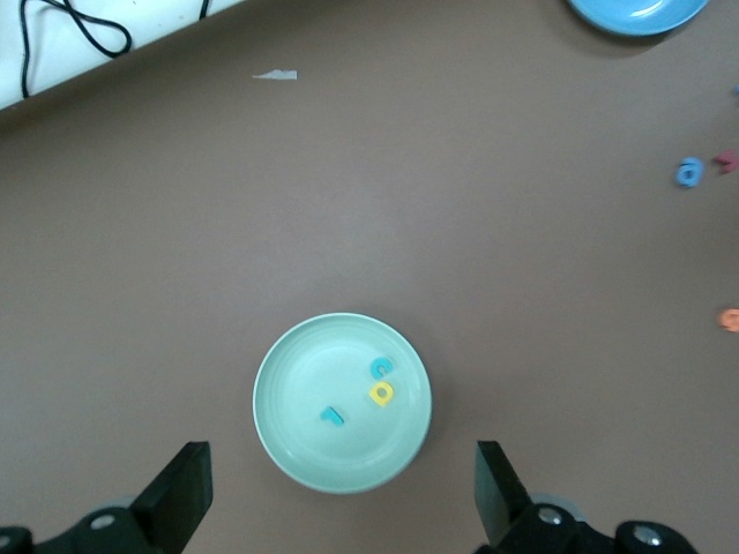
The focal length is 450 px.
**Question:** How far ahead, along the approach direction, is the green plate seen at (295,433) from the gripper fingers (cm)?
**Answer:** 33.4 centimeters.

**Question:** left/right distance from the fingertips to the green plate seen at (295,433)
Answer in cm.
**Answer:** 7.9 centimeters left to line up with the green plate seen at (295,433).

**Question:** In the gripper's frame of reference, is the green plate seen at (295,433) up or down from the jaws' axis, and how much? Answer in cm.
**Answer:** The up/down offset of the green plate seen at (295,433) from the tool axis, in the gripper's frame, is 14.0 centimeters down.

